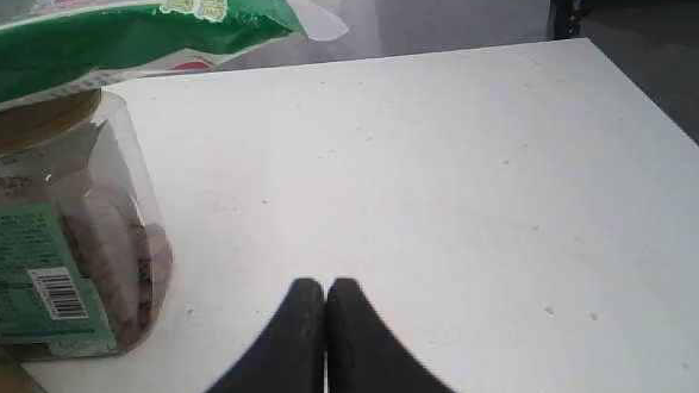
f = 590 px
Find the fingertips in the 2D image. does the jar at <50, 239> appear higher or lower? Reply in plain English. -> In the 2D image, the jar at <50, 239> appears higher than the fingertips.
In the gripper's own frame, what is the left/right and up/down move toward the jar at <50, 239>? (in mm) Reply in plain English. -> It's 133 millimetres left and 52 millimetres down in the gripper's frame.
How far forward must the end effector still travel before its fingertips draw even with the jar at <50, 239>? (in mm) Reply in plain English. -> Roughly 168 millimetres ahead of the tips.
